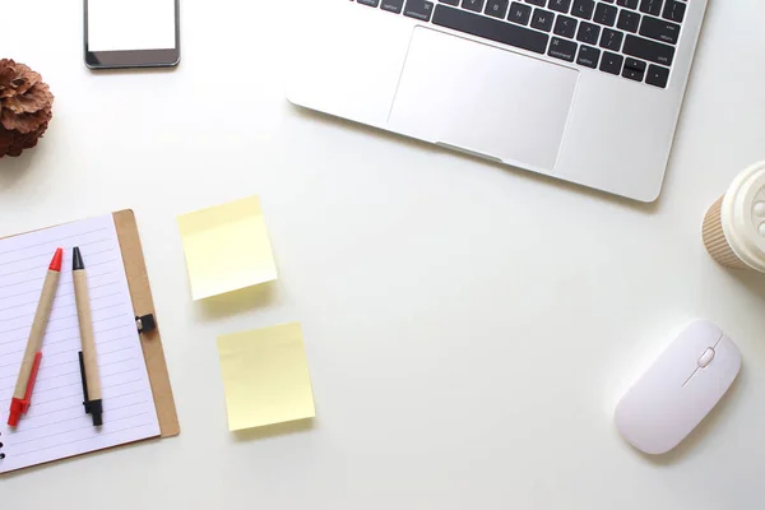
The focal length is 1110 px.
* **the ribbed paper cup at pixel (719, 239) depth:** 841 millimetres
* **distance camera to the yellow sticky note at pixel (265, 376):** 855 millimetres
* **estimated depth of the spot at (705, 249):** 869 millimetres
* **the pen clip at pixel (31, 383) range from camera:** 855 millimetres
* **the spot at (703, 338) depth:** 842 millimetres
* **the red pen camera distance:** 855 millimetres
